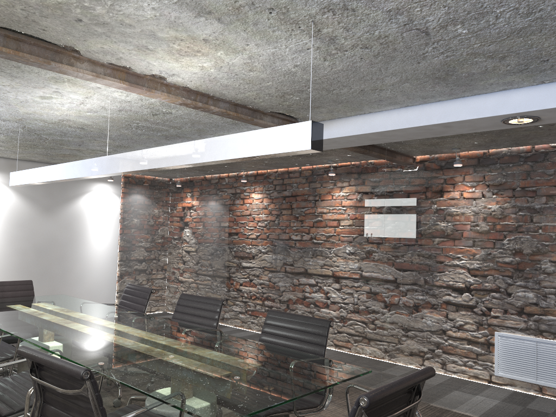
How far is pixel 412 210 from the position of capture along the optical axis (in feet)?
13.2

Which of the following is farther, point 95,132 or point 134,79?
point 95,132

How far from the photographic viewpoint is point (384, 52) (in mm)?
2223

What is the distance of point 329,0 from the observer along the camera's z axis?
1.74 metres

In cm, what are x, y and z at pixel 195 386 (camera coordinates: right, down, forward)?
(-32, 68, 184)

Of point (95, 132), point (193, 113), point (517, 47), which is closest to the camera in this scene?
point (517, 47)

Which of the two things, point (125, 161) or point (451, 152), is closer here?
point (125, 161)

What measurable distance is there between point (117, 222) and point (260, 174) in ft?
9.71

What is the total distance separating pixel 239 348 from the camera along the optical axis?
2462mm

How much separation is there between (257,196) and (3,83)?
2.83 m

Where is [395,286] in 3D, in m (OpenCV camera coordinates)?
(0.99, 0.67, 4.08)

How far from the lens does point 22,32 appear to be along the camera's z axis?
2.11 meters

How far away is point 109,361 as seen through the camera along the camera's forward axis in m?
2.15

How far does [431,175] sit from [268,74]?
1934 millimetres

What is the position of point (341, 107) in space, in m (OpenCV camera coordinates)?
(0.42, -0.67, 3.17)

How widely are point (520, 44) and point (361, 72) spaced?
2.44 ft

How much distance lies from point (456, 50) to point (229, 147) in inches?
43.8

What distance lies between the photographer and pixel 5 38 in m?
2.15

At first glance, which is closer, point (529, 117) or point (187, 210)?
point (529, 117)

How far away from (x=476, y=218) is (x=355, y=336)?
1497mm

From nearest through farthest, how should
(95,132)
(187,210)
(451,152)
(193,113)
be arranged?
(193,113) < (451,152) < (95,132) < (187,210)

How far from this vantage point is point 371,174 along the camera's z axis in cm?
431

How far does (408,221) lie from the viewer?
404 cm
